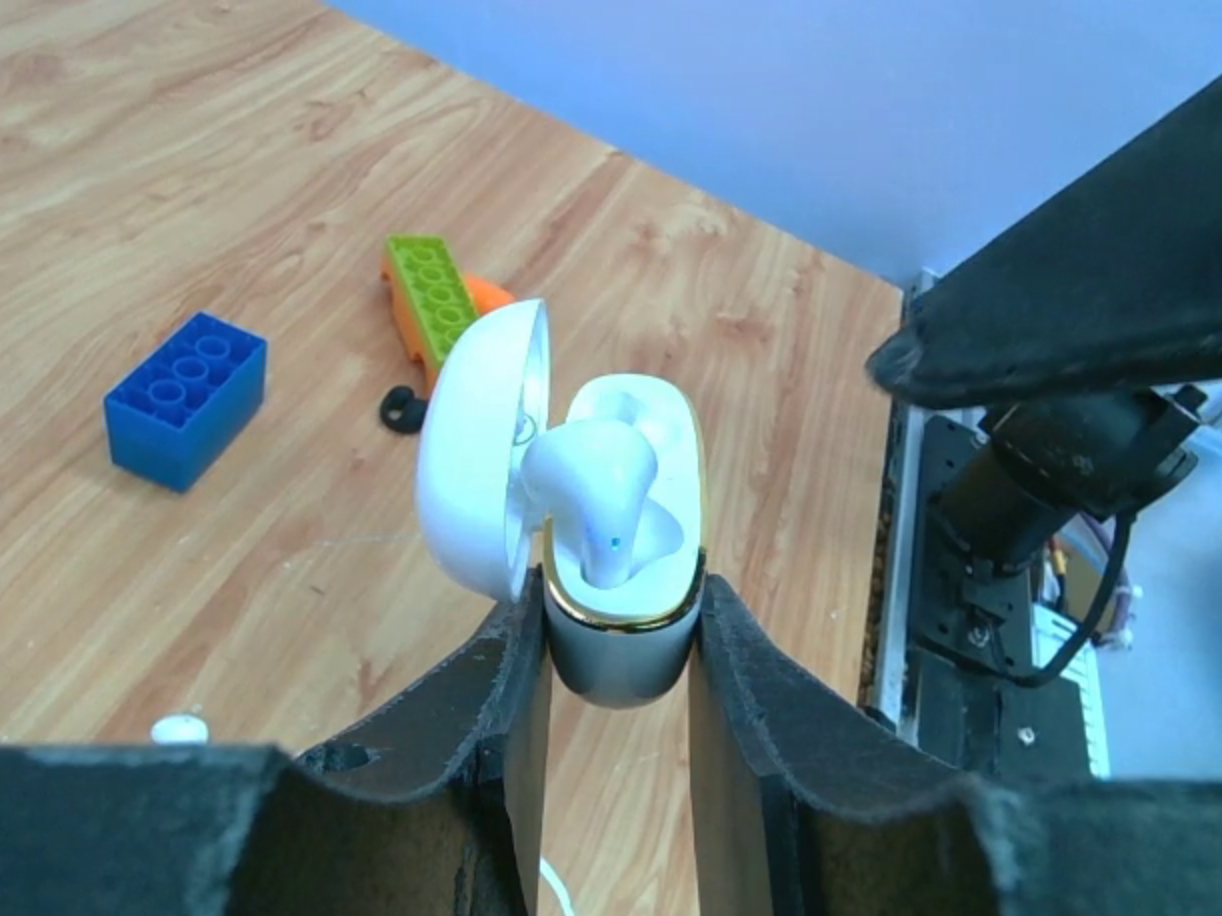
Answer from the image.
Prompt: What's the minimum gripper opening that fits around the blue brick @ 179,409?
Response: 0.044 m

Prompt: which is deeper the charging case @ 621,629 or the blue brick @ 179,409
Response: the blue brick

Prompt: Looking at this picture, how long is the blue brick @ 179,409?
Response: 0.075 m

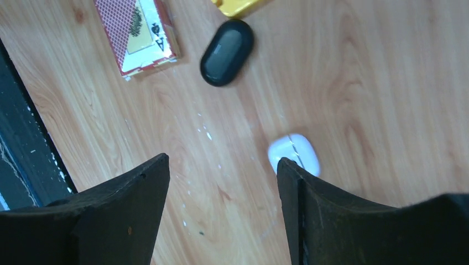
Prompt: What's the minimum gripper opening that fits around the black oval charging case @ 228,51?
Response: 0.036 m

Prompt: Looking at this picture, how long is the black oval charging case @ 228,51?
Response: 0.065 m

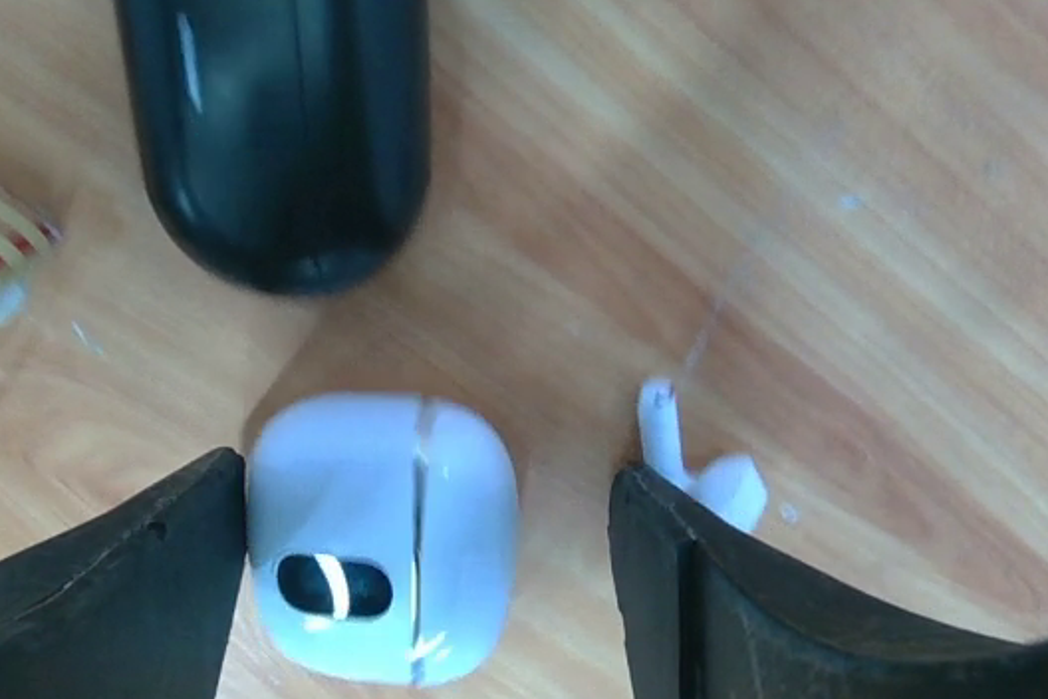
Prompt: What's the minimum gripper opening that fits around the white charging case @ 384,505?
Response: 0.045 m

